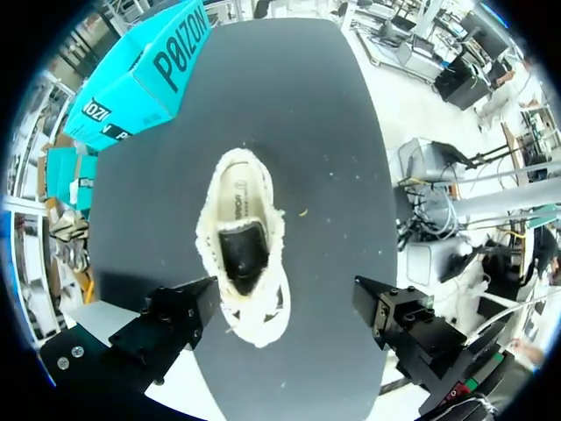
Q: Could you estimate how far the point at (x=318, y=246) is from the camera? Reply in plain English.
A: The depth is 26.5 cm.
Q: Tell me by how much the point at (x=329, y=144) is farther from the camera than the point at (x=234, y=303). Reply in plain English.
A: Around 10.7 cm deeper.
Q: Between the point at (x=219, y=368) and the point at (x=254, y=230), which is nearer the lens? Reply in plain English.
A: That's the point at (x=254, y=230).
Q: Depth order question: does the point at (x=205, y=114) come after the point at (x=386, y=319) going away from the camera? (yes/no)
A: Yes
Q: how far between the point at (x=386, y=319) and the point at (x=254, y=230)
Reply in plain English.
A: Just about 15.7 cm.
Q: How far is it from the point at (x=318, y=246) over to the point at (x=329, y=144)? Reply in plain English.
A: ~16.2 cm
